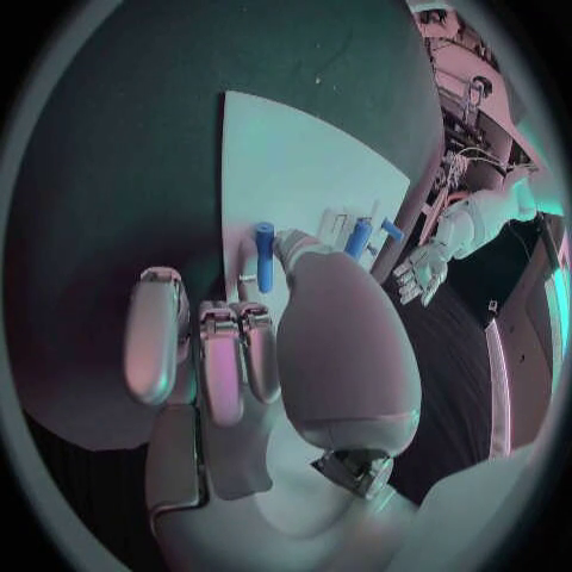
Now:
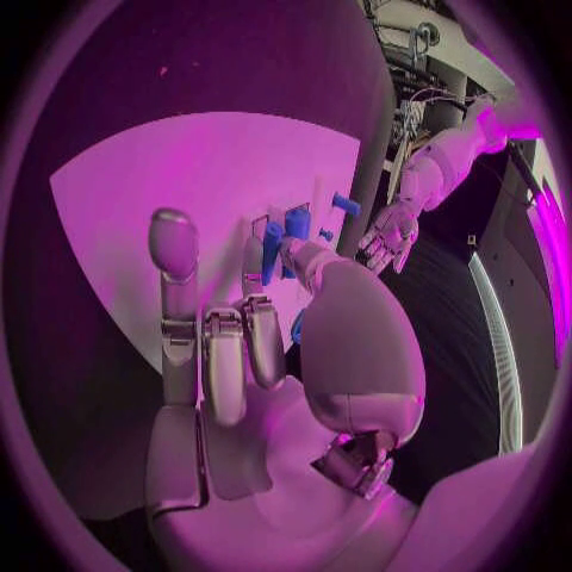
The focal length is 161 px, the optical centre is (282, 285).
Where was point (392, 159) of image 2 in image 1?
[431, 203]
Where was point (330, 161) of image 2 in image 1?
[387, 190]
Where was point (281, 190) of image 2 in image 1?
[354, 200]
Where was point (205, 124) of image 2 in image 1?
[328, 131]
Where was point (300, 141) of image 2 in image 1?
[373, 168]
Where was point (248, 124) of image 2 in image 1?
[349, 143]
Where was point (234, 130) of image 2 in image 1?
[341, 144]
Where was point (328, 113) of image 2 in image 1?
[393, 152]
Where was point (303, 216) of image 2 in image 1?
[368, 225]
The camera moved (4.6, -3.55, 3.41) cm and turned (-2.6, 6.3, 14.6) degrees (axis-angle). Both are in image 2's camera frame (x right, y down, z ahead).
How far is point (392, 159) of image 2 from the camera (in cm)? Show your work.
Same point in image 1: (431, 203)
Lens distortion: too large to triangulate
Depth ≈ 120.5 cm
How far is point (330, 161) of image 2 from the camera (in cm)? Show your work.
Same point in image 1: (387, 190)
Lens distortion: too large to triangulate
Depth ≈ 19.4 cm
